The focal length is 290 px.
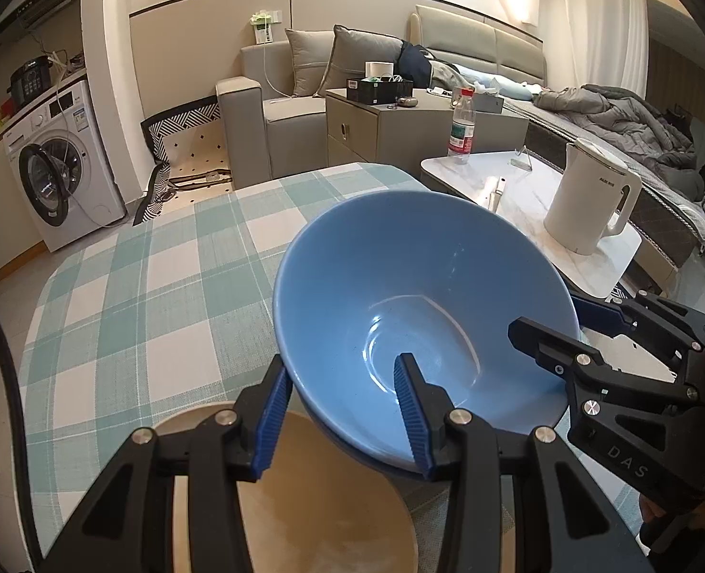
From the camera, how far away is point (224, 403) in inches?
6.37

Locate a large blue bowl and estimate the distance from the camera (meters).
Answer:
(409,292), 0.210 meters

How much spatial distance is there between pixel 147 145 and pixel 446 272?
6.581ft

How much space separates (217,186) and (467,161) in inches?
48.82

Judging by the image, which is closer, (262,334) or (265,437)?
(265,437)

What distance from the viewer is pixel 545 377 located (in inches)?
5.23

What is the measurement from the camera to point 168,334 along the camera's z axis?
253 millimetres

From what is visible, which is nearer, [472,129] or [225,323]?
[225,323]

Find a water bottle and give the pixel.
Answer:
[462,125]

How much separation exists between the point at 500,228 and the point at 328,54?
5.605ft

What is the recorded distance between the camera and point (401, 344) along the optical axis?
0.19 metres

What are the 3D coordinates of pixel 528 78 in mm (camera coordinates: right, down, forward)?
(1839, -2145, 2042)

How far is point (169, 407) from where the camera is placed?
0.20 m

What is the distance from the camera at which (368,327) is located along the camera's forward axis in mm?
192

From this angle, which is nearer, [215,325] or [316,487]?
[316,487]

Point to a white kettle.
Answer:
(591,197)

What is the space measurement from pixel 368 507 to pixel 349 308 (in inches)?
5.20

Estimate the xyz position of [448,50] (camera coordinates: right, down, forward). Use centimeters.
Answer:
(76.6, -182.8, 164.0)

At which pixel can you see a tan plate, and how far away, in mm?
[328,507], 152 mm

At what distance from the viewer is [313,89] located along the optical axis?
1426 mm

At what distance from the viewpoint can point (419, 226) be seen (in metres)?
0.20

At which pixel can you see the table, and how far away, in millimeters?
[166, 273], 313 millimeters
